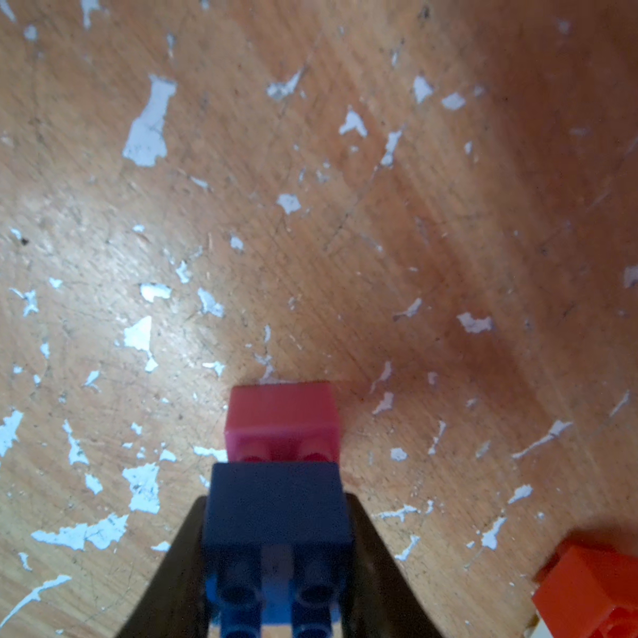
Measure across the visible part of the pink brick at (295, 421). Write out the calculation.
Actual size ≈ 3.2 cm
Edges: (226, 421), (341, 422)
Size in pixels = √((341 - 226)² + (422 - 421)²) = 115 px
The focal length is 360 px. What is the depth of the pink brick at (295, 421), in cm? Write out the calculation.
Distance from the camera = focal length × actual size / size in pixels = 360 × 3.2 / 115 = 10.0 cm
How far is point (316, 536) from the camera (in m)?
0.075
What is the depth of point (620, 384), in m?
0.117
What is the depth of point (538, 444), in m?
0.126
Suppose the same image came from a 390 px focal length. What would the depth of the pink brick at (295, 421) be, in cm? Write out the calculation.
Distance from the camera = focal length × actual size / size in pixels = 390 × 3.2 / 115 = 10.9 cm
